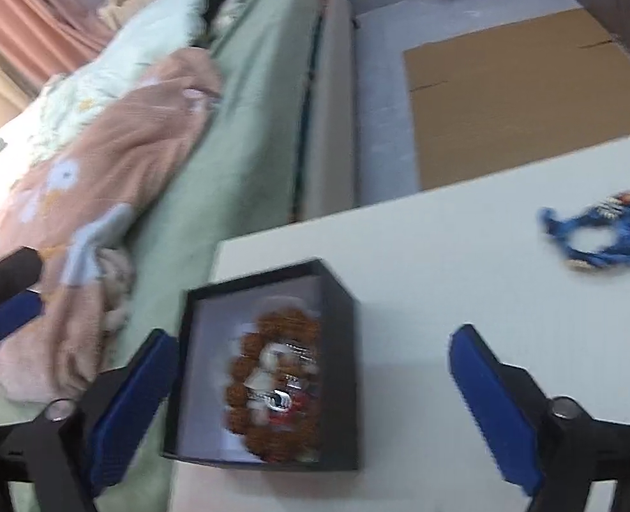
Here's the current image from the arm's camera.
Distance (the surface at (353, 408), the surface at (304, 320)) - 6.3 cm
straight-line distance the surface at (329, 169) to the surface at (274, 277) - 47.8 cm
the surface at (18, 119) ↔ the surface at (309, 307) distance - 157.5 cm
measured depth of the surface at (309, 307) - 25.6 cm
